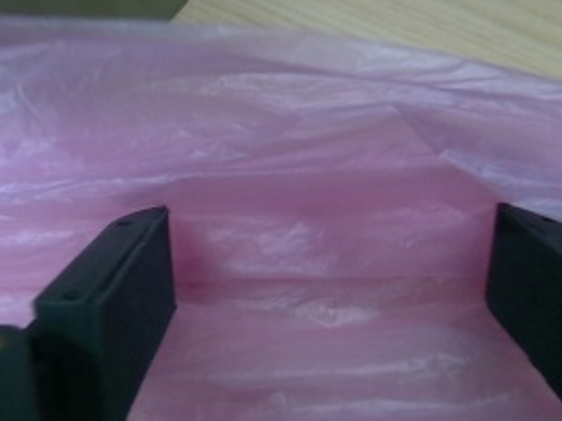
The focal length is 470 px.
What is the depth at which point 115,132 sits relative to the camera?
0.384ft

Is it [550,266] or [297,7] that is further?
[297,7]

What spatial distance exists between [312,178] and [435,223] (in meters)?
0.031

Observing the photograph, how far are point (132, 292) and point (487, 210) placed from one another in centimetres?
8.0

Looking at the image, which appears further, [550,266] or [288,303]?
[288,303]

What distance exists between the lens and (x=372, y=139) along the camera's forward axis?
118mm

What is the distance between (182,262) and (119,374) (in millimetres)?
42

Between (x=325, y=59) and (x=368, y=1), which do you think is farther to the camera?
(x=368, y=1)

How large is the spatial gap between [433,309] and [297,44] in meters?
0.089

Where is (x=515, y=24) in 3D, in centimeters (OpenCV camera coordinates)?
(7.6, -6.1, 14.9)

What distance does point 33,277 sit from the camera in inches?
4.01

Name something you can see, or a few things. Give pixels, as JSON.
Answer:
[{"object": "pink film", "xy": [269, 104]}]

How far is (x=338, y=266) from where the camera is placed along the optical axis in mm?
108

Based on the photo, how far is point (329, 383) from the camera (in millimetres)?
94

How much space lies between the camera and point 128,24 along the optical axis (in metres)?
0.125

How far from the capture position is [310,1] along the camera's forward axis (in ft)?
0.508

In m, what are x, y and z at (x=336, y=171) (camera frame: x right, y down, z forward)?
(0.013, -0.009, 0.114)

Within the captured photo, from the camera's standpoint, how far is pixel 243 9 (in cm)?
15.4
